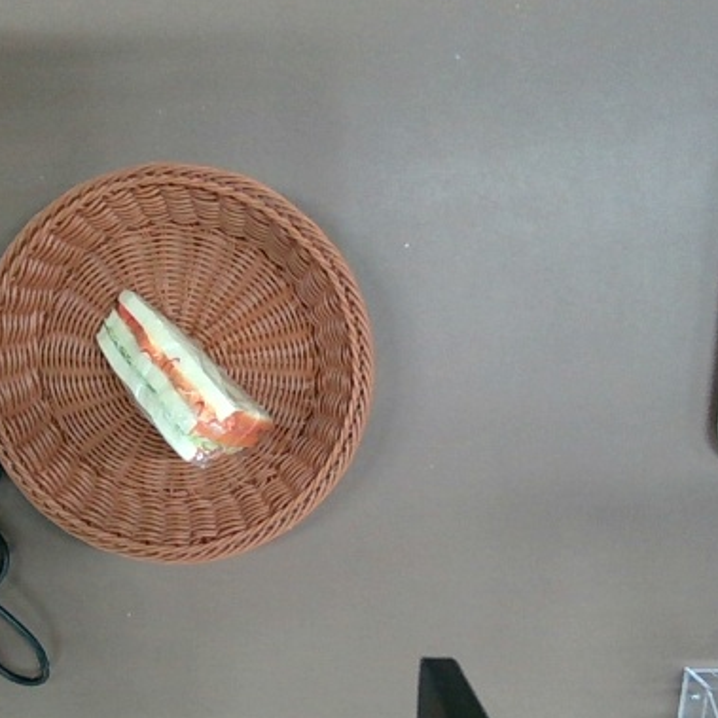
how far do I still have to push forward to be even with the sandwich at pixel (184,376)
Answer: 13.4 in
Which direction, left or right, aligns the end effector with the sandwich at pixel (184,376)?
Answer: left
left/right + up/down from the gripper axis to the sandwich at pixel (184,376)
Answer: left by 1.5 in; up by 1.4 in
